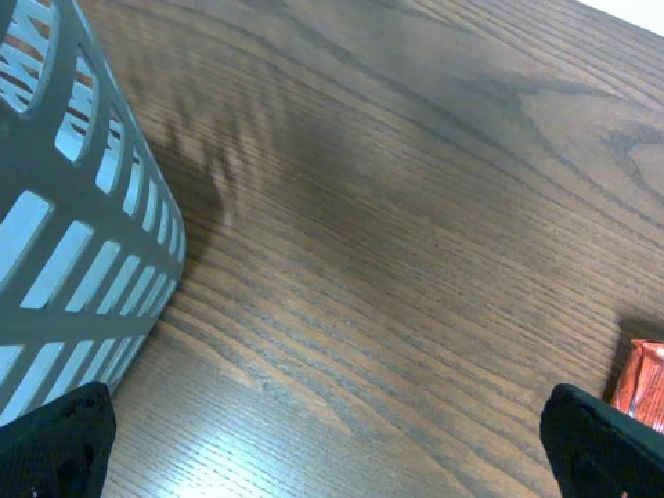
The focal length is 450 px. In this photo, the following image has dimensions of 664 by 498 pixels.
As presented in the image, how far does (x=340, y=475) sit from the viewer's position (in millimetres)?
258

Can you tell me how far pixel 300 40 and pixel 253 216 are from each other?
131mm

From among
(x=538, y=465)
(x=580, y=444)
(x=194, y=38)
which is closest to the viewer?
(x=580, y=444)

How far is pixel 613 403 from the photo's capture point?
26.5 cm

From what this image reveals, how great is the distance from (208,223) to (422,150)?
14.9 centimetres

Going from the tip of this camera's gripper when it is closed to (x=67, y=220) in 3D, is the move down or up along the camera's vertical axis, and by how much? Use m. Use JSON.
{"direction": "up", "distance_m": 0.042}

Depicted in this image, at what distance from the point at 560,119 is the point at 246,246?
0.766 ft

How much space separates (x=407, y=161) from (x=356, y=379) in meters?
0.144

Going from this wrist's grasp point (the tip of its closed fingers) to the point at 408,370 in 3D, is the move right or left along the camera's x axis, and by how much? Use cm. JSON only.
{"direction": "right", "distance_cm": 4.8}

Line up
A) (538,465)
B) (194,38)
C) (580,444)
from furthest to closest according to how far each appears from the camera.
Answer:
(194,38)
(538,465)
(580,444)

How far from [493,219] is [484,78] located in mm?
103

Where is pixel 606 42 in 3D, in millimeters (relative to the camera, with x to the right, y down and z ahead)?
(202, -153, 331)

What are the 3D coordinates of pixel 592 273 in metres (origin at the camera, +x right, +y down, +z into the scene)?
(0.169, 0.016, 0.292)

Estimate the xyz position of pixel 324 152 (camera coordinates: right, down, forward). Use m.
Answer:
(-0.005, -0.063, 0.296)

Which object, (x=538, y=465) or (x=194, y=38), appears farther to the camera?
(x=194, y=38)

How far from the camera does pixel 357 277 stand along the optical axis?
0.281 meters

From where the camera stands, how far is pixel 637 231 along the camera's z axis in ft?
0.985

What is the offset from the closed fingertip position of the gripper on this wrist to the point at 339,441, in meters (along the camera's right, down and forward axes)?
(0.007, 0.079, 0.166)

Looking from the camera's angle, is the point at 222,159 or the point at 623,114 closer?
the point at 222,159

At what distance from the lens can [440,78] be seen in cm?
31.5

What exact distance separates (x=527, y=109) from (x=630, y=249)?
116 millimetres

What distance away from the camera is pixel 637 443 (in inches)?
2.72

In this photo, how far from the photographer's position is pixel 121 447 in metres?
0.252

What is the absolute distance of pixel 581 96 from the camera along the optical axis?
320 millimetres

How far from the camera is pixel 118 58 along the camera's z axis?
0.300m

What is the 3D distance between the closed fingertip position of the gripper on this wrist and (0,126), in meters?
0.087
